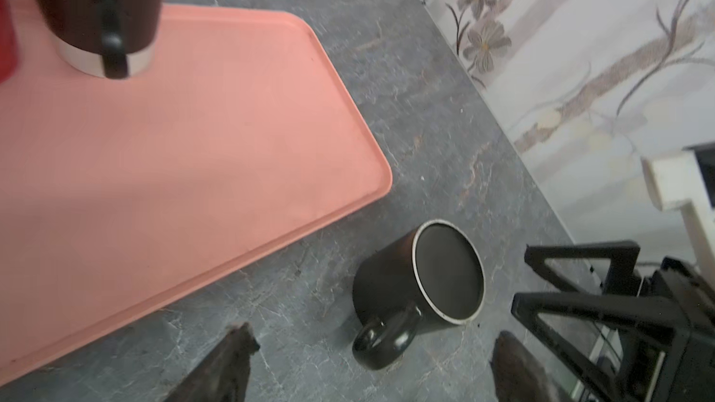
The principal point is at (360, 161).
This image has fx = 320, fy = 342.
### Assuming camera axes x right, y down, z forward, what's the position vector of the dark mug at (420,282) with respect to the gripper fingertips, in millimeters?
[37, 35, 147]

